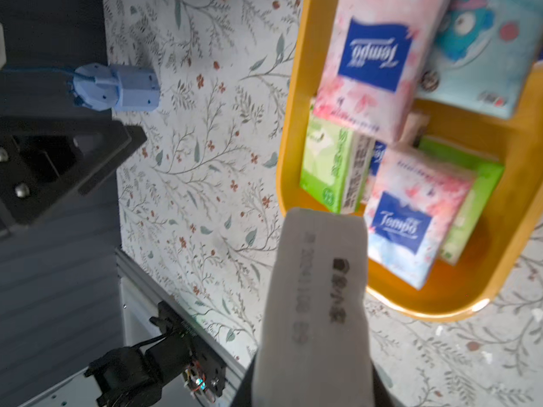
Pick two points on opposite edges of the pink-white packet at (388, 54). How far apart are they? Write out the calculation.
Physical size ≈ 5.2 cm
Edges: (330, 41), (423, 62)
Size in pixels = sqrt((423 - 330)^2 + (62 - 41)^2) = 95 px
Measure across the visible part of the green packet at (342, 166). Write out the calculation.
Physical size ≈ 5.1 cm
Edges: (303, 157), (367, 173)
Size in pixels = sqrt((367 - 303)^2 + (173 - 157)^2) = 66 px
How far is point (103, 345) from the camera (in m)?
0.72
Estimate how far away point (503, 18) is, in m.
0.14
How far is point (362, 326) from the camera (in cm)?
7.4
